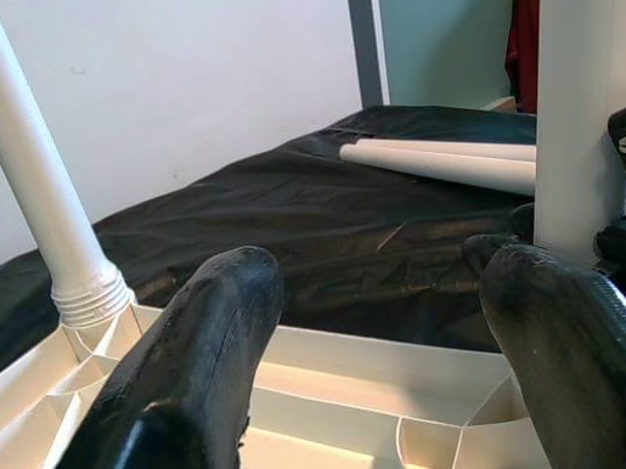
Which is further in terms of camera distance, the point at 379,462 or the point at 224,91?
the point at 224,91

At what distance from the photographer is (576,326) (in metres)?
0.068

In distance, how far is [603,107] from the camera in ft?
0.564

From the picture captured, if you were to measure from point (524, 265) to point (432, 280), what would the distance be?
29.4cm

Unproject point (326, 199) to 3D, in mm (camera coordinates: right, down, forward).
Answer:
(15, -39, 554)

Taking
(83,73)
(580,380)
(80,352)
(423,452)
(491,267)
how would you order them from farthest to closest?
(83,73)
(80,352)
(423,452)
(491,267)
(580,380)

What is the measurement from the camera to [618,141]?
0.162m

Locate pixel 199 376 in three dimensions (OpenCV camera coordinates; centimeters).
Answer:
(-1.4, 1.8, 6.3)

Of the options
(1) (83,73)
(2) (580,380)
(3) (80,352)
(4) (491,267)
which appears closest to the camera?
(2) (580,380)

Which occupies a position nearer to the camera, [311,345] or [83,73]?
[311,345]

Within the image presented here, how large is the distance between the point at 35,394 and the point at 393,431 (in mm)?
222

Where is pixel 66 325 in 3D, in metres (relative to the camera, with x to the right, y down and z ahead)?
(-0.161, 0.059, 0.335)

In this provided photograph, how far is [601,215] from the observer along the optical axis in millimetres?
192

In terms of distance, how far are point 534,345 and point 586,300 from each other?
0.046ft

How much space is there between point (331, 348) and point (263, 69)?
63.1cm

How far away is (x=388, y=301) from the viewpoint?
1.188 feet

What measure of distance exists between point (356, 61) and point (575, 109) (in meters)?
0.817

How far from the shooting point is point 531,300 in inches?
3.19

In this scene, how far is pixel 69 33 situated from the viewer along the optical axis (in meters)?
0.606

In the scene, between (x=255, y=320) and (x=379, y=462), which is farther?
(x=379, y=462)

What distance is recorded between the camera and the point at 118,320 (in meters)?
0.338

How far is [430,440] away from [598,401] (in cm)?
16.6

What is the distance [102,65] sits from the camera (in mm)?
636
